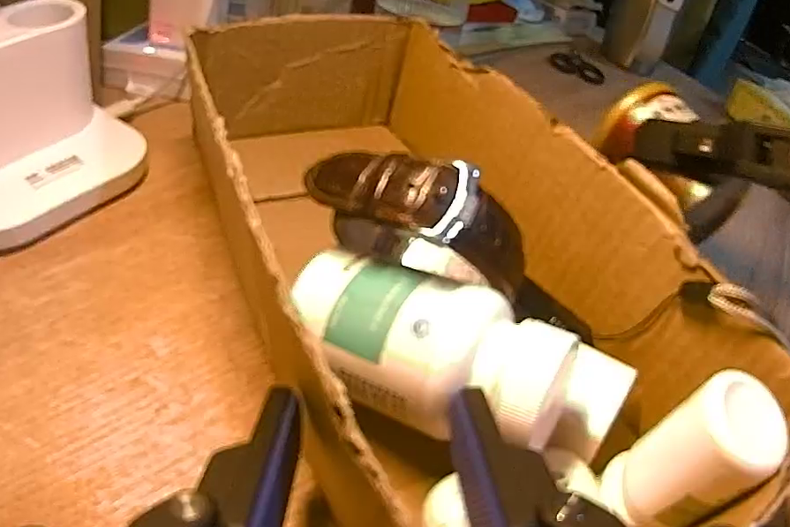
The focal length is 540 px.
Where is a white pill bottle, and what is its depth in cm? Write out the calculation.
Location: (405, 335)
Edges: (409, 425), (445, 279)
Size in the image = √((445 − 409)² + (425 − 279)²) = 150 px
True size ≈ 3.9 cm
Depth = focal length × true size / size in the image = 540 × 3.9 / 150 = 14.0 cm
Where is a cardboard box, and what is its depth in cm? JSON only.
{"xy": [287, 93], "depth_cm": 26.3}
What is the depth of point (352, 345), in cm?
14.0
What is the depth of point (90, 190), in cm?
20.7
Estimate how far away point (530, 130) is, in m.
0.211
